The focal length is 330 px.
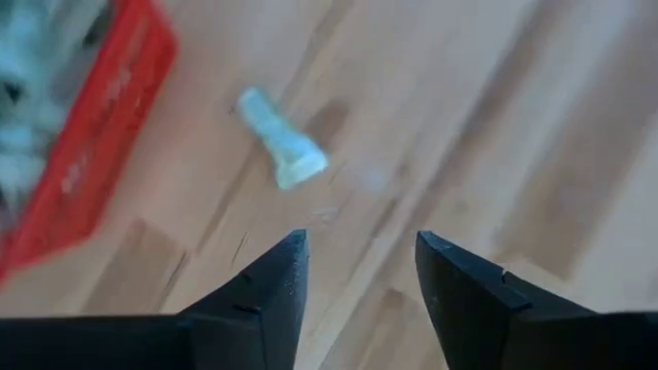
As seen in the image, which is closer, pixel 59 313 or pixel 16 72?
pixel 16 72

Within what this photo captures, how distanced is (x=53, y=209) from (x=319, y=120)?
0.135 meters

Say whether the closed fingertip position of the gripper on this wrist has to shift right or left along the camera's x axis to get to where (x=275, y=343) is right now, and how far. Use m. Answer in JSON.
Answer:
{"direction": "left", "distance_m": 0.023}

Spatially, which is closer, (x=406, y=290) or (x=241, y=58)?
(x=406, y=290)

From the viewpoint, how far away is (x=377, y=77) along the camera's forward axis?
0.196 meters

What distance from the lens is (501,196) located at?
7.25 inches

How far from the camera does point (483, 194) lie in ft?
0.607

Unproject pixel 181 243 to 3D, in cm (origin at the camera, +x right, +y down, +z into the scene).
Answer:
(-8.9, 3.3, 19.3)

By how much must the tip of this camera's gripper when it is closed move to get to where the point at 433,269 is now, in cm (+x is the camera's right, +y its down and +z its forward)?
(1.6, 0.4, -1.8)

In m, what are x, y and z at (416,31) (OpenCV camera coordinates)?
(0.049, -0.092, 0.198)

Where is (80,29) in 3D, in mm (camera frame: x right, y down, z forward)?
(-130, -80, 168)

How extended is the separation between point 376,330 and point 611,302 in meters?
0.124

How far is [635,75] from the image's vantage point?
187mm

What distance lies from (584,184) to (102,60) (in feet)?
0.811

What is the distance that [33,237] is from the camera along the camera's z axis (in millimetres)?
142

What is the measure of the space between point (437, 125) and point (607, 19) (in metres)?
0.117

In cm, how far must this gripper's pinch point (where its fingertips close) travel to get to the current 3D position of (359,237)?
7.9

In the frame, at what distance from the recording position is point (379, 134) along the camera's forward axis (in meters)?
0.193

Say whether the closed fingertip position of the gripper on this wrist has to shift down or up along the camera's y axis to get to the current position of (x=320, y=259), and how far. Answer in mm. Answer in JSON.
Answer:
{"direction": "down", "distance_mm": 23}

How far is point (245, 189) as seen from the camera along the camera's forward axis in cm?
19.4

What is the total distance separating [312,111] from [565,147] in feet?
0.475

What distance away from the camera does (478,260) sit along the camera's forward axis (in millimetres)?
82

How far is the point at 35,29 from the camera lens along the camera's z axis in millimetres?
163

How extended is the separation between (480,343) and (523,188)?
0.462ft
